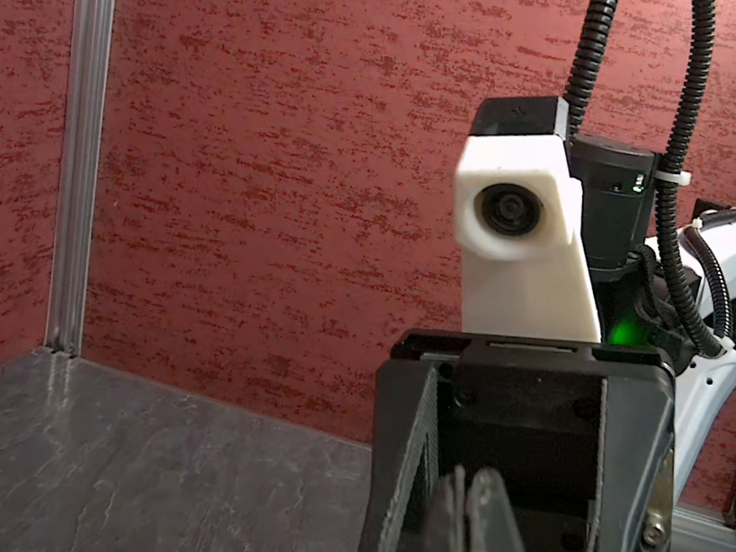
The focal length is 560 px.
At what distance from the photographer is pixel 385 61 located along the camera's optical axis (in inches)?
29.02

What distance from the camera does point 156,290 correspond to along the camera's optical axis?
3.067 ft

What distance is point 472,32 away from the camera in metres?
0.69

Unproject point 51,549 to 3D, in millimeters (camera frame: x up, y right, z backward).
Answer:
(-227, -281, -622)

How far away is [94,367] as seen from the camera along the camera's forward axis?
2.939 ft

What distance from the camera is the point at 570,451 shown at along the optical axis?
0.19m

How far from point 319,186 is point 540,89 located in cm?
33.3

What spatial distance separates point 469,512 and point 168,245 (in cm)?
87.6

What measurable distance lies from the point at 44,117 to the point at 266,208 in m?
0.31

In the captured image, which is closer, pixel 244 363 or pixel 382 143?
pixel 382 143

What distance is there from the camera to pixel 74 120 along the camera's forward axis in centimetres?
86.4

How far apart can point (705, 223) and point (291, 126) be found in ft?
1.86

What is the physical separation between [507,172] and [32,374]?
860 millimetres

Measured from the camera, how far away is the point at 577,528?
0.635ft

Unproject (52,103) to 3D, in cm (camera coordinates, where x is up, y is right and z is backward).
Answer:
(22.8, -42.3, -83.4)

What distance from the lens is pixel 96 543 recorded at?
634mm

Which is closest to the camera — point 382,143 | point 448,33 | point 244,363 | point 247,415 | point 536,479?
point 536,479

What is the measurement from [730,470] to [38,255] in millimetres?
1006

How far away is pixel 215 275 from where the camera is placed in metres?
0.90

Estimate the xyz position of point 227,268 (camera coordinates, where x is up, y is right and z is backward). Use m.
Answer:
(0.017, -0.199, -0.890)

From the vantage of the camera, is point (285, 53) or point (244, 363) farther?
point (244, 363)

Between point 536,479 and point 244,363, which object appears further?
point 244,363

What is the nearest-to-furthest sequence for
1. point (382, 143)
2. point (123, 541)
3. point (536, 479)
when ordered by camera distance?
point (536, 479) → point (123, 541) → point (382, 143)
